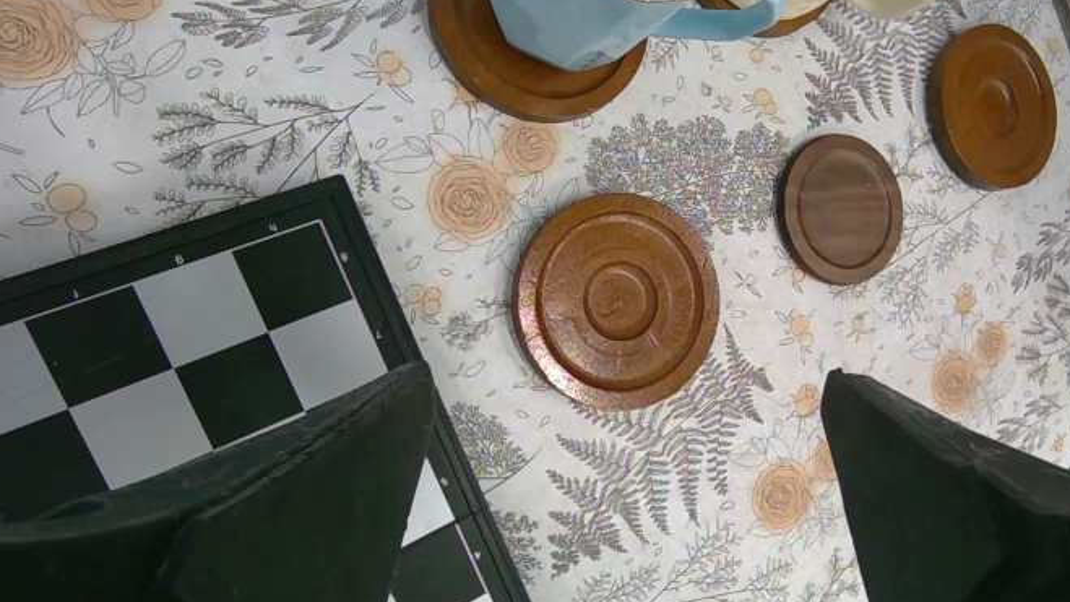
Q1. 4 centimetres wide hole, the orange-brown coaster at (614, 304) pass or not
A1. no

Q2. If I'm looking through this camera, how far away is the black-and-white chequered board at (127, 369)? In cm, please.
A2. 26.2 centimetres

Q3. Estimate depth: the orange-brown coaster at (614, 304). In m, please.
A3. 0.356 metres

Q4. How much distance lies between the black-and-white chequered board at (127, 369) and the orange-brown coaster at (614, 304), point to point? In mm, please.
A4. 206 millimetres

